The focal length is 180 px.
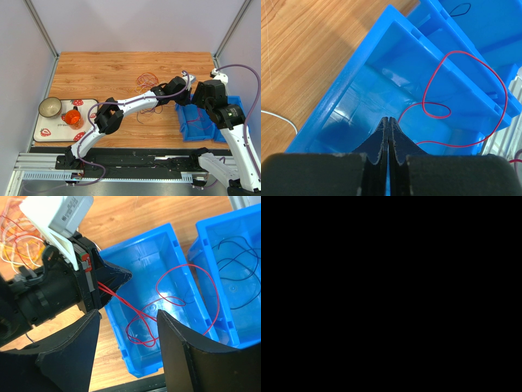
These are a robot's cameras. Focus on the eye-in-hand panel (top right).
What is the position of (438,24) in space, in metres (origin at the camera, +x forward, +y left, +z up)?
(0.196, -0.052, 0.082)

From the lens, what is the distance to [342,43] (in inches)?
9.80

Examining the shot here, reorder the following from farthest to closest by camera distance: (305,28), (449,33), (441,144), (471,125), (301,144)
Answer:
(441,144), (471,125), (305,28), (449,33), (301,144)

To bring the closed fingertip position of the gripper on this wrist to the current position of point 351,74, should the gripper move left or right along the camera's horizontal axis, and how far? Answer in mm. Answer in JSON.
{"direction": "left", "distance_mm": 29}

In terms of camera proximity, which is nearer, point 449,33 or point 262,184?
point 262,184

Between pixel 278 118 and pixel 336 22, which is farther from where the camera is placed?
pixel 336 22

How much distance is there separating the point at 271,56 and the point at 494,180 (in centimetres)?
24.9

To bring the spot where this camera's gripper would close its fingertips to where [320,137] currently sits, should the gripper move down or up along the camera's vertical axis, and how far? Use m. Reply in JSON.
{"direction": "down", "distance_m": 0.029}

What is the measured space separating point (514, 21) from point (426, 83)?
0.193m

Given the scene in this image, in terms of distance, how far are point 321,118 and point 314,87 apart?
0.118m

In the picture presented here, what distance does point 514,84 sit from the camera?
0.429m

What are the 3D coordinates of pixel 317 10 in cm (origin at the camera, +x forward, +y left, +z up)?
(23.8, 10.1, 11.9)

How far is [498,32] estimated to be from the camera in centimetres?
31.1

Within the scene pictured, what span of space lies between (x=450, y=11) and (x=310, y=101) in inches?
11.43

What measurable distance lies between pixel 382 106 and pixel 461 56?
0.126 metres

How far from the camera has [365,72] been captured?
256 millimetres

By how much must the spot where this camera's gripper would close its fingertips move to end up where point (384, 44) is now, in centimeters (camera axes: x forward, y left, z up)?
(4.5, 0.5, 7.9)

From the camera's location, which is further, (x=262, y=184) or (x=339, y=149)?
(x=339, y=149)

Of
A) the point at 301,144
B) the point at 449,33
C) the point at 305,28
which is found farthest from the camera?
the point at 305,28

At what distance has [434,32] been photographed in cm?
20.7

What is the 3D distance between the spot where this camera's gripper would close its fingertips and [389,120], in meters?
0.017

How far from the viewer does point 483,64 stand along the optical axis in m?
0.207

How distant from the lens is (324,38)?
0.239 m

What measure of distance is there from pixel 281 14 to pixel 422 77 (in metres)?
0.193

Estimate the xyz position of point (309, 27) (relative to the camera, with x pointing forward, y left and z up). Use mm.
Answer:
(232, 108, 94)

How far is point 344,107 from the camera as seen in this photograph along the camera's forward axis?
0.782ft

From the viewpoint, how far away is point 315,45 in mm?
232
